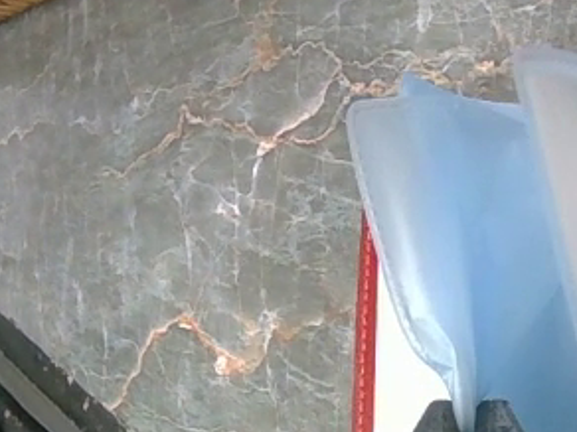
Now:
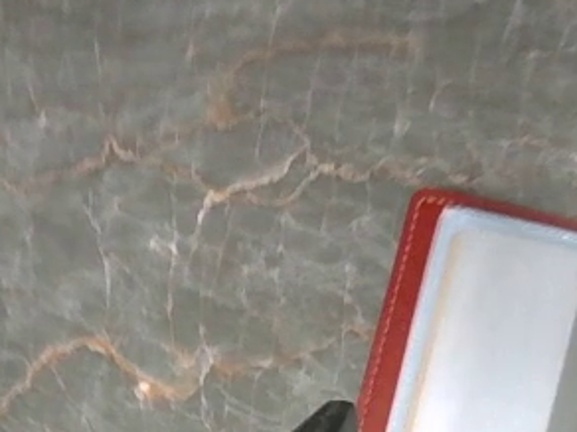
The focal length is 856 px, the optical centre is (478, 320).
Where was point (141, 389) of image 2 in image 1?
[219, 364]
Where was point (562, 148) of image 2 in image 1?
out of view
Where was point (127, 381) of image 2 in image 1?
[209, 357]
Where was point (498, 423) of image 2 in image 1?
hidden
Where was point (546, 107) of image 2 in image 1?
out of view
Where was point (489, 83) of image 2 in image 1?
out of view
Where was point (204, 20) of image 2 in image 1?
out of view
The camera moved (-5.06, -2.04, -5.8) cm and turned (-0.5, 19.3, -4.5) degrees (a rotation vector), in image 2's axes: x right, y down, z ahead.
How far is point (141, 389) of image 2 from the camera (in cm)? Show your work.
In image 1: (219, 364)
Lens distortion: small
With the camera's turn undone = (219, 364) rotated by (0.5, -19.3, 4.5) degrees = (-150, 327)
Parallax in x = -150 - 141 = -291 px
Pixels from centre = -150 - 478 = -628 px
Depth = (focal length * move right - pixels from centre * move ahead) / parallax = (856 * (-5.06) - (-628) * (-5.8)) / (-291) = (-4331.36 - 3642.4) / (-291) = -7973.76 / (-291) = 27.4 cm
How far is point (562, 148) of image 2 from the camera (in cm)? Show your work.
In image 1: out of view, so can't triangulate
Depth ~ 22.4 cm
